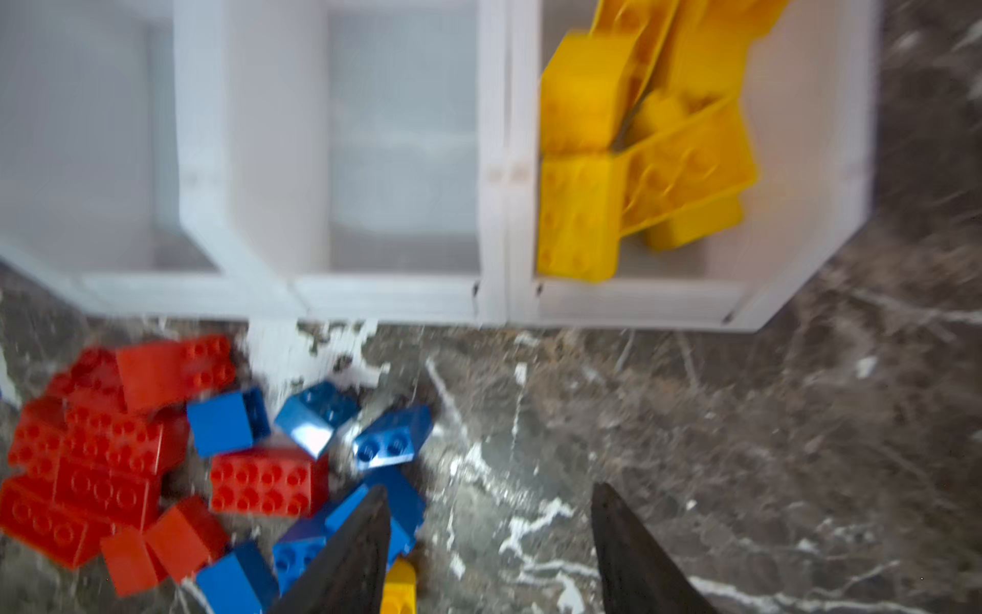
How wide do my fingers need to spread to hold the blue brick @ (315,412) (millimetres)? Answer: 30
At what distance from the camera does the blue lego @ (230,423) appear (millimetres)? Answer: 209
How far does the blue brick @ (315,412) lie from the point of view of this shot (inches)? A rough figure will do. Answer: 7
